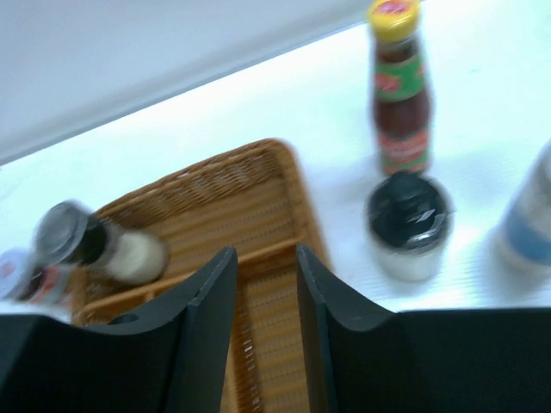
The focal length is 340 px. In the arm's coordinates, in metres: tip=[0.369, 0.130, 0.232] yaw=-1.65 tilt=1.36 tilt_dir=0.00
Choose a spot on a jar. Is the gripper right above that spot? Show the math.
Jar: at (71, 236)
Going straight down, the gripper lands at: (353, 322)
Error right in the picture ≈ -0.221 m
Error up in the picture ≈ 0.070 m
Picture right, in the arm's axes = (cos(yaw), sin(yaw)) = (cos(-1.65), sin(-1.65)) = (-0.079, -0.997)
Picture up, in the arm's axes = (-sin(yaw), cos(yaw)) = (0.997, -0.079)
Move = error right * picture right + error up * picture up = -0.221 * (-0.079, -0.997) + 0.070 * (0.997, -0.079) = (0.087, 0.215) m
Target = tip + move = (0.369, 0.130) + (0.087, 0.215) = (0.456, 0.345) m
Length of the move = sqrt(0.087^2 + 0.215^2) = 0.232 m
Lined up (within 0.02 m)? 0.232 >= 0.02, so no
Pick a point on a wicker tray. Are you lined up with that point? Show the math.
Wicker tray: at (242, 200)
Going straight down, the gripper lands at: (353, 322)
Error right in the picture ≈ -0.114 m
Error up in the picture ≈ 0.148 m
Picture right, in the arm's axes = (cos(yaw), sin(yaw)) = (cos(-1.65), sin(-1.65)) = (-0.079, -0.997)
Picture up, in the arm's axes = (-sin(yaw), cos(yaw)) = (0.997, -0.079)
Move = error right * picture right + error up * picture up = -0.114 * (-0.079, -0.997) + 0.148 * (0.997, -0.079) = (0.157, 0.102) m
Target = tip + move = (0.369, 0.130) + (0.157, 0.102) = (0.526, 0.232) m
Length of the move = sqrt(0.157^2 + 0.102^2) = 0.187 m
Lined up (within 0.02 m)? 0.187 >= 0.02, so no
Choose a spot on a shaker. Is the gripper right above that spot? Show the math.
Shaker: at (408, 210)
Going straight down, the gripper lands at: (353, 322)
Error right in the picture ≈ 0.064 m
Error up in the picture ≈ 0.047 m
Picture right, in the arm's axes = (cos(yaw), sin(yaw)) = (cos(-1.65), sin(-1.65)) = (-0.079, -0.997)
Picture up, in the arm's axes = (-sin(yaw), cos(yaw)) = (0.997, -0.079)
Move = error right * picture right + error up * picture up = 0.064 * (-0.079, -0.997) + 0.047 * (0.997, -0.079) = (0.042, -0.068) m
Target = tip + move = (0.369, 0.130) + (0.042, -0.068) = (0.411, 0.062) m
Length of the move = sqrt(0.042^2 + (-0.068)^2) = 0.080 m
Lined up (within 0.02 m)? 0.080 >= 0.02, so no
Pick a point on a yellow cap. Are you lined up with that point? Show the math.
Yellow cap: at (393, 19)
Going straight down, the gripper lands at: (353, 322)
Error right in the picture ≈ 0.077 m
Error up in the picture ≈ 0.149 m
Picture right, in the arm's axes = (cos(yaw), sin(yaw)) = (cos(-1.65), sin(-1.65)) = (-0.079, -0.997)
Picture up, in the arm's axes = (-sin(yaw), cos(yaw)) = (0.997, -0.079)
Move = error right * picture right + error up * picture up = 0.077 * (-0.079, -0.997) + 0.149 * (0.997, -0.079) = (0.142, -0.089) m
Target = tip + move = (0.369, 0.130) + (0.142, -0.089) = (0.511, 0.041) m
Length of the move = sqrt(0.142^2 + (-0.089)^2) = 0.168 m
Lined up (within 0.02 m)? 0.168 >= 0.02, so no
